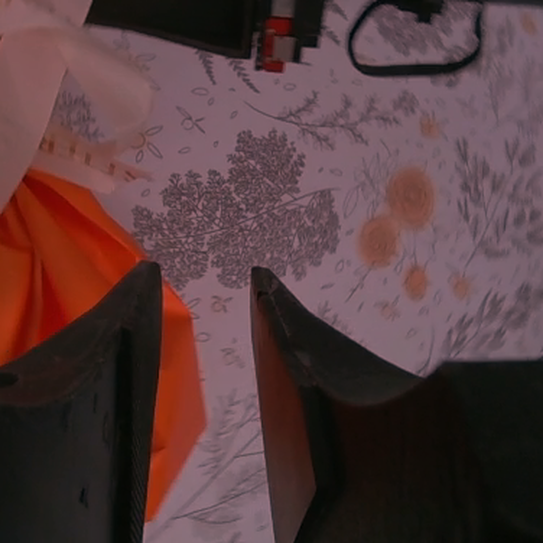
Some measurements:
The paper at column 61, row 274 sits 8.8 centimetres from the gripper's fingertips.
